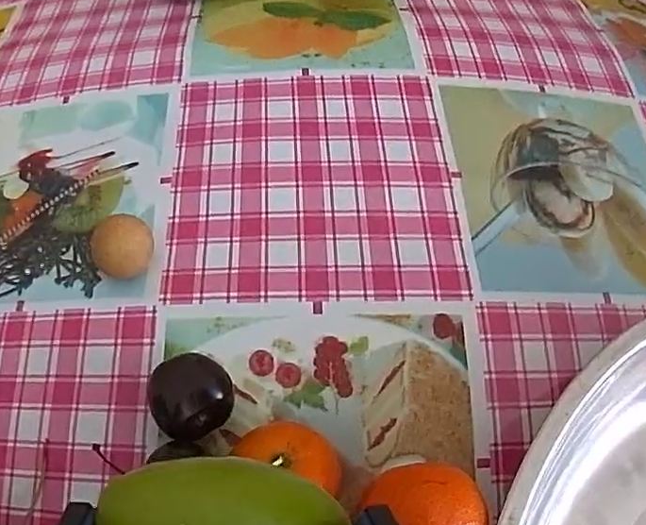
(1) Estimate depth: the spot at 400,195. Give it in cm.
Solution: ~25.0cm
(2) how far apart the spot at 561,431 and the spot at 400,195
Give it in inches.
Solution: ~4.8in
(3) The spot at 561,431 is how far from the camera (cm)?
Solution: ~16.6cm
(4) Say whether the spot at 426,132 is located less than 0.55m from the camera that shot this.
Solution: yes
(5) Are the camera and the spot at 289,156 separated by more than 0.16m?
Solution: yes
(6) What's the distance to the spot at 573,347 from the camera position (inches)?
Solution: ~8.5in
